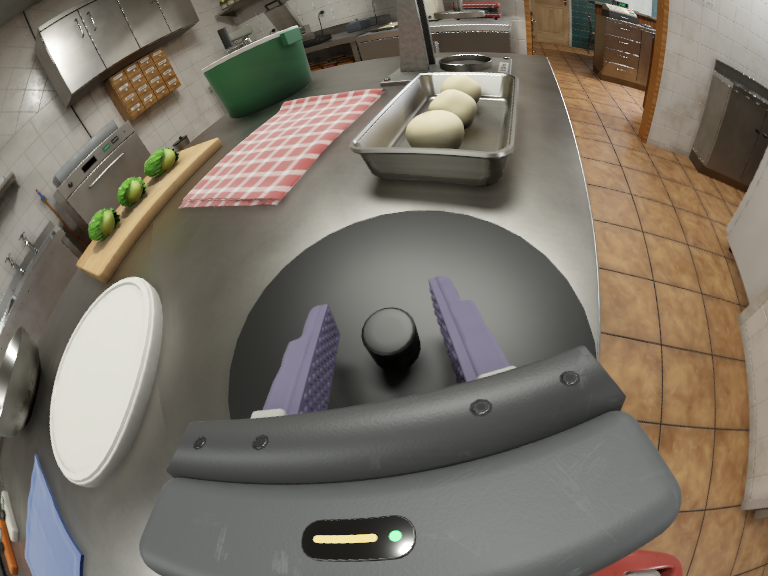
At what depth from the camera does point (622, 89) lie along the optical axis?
7.440 feet

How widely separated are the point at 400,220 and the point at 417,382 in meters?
0.124

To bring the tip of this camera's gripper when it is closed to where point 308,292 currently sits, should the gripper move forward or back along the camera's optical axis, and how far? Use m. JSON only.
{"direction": "forward", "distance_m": 0.049}

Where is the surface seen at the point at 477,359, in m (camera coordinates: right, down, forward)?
(0.028, 0.021, 0.085)

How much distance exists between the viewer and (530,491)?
35 mm

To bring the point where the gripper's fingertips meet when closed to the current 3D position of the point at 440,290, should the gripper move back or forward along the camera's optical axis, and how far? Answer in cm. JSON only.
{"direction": "back", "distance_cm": 2.1}

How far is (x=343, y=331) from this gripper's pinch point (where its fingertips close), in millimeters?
37

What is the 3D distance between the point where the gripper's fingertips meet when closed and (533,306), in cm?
8.7

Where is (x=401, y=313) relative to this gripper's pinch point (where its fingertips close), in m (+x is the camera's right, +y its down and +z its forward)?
(0.010, 0.003, -0.003)

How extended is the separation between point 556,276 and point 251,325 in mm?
206

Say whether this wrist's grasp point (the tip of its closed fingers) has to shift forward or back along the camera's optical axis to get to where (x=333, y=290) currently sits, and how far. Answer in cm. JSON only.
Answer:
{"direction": "forward", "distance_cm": 4.4}

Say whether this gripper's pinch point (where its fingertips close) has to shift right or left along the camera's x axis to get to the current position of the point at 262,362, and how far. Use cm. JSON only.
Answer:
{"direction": "left", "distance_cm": 7.7}

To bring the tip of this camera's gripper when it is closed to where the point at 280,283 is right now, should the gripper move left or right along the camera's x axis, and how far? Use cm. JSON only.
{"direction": "left", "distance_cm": 7.6}

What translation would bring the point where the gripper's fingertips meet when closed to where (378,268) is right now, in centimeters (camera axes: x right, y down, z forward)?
(-0.3, -2.3, 4.7)

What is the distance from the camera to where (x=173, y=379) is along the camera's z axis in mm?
198

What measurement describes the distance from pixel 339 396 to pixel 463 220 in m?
0.146

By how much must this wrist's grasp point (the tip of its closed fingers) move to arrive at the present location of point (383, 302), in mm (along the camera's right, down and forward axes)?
(1, -1, 30)

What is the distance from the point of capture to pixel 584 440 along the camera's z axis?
0.039 m

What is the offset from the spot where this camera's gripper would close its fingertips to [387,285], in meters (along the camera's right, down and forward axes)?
(0.003, -0.012, 0.037)

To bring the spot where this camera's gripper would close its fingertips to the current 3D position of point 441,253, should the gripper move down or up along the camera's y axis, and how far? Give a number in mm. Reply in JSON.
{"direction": "up", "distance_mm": 33}
